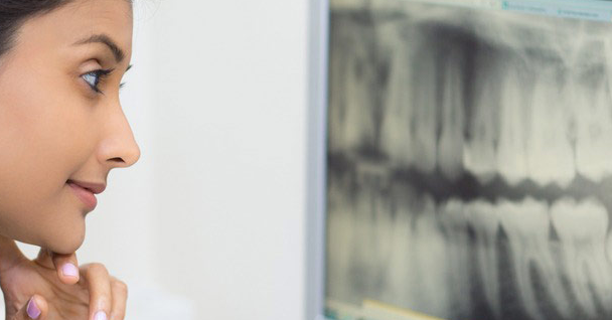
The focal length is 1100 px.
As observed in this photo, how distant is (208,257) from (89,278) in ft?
1.84

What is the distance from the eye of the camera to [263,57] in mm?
1373

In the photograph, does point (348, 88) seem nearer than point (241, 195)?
Yes

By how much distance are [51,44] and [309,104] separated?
34 centimetres

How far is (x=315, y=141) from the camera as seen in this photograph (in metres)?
1.03

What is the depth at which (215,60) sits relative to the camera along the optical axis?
143 cm

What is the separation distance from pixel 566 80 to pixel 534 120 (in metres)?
0.04

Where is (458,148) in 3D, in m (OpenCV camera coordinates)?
(0.13, -0.01, 0.93)

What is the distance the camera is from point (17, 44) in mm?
725

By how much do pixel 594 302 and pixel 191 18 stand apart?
2.49ft

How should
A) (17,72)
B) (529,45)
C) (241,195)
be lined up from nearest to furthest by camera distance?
(17,72) → (529,45) → (241,195)

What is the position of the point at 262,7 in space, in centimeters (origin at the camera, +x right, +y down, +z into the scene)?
(-5, -19, 136)

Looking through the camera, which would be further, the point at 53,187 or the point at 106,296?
the point at 106,296

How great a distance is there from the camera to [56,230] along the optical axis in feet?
2.63

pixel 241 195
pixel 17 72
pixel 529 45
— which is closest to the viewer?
pixel 17 72

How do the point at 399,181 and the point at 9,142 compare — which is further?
the point at 399,181

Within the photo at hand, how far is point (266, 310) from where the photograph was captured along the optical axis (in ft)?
4.67

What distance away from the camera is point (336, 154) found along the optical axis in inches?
40.1

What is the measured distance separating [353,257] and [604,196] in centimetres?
26

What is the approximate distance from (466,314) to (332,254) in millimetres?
153

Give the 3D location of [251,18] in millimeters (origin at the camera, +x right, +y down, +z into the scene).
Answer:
(-69, -177, 1378)

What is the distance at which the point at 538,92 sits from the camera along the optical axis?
87 cm

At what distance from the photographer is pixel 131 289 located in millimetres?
1397
